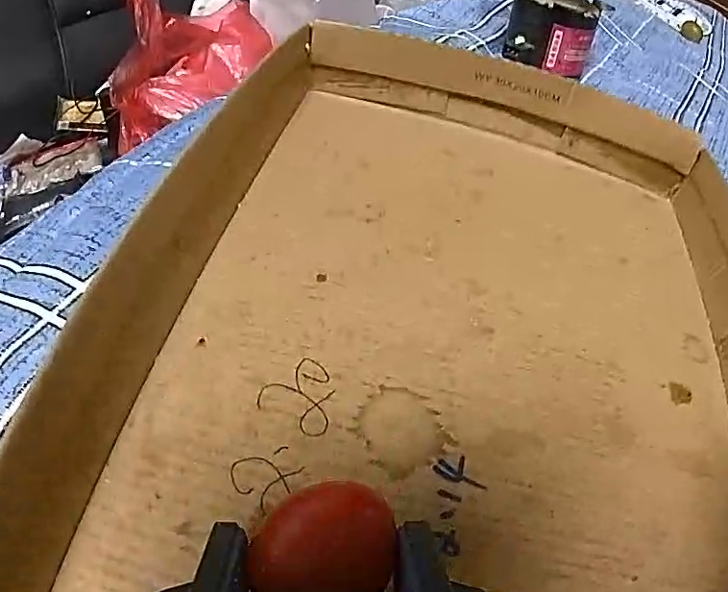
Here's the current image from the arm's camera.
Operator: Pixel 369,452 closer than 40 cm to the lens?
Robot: yes
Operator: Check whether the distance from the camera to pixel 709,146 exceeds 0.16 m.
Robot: yes
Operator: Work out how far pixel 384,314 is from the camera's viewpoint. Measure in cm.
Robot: It's about 18.3 cm away.
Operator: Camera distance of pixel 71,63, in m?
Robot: Close to 0.820 m.
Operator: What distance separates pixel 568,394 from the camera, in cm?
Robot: Estimated at 17.3 cm.
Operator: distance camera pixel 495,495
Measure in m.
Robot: It's roughly 0.145 m from the lens.
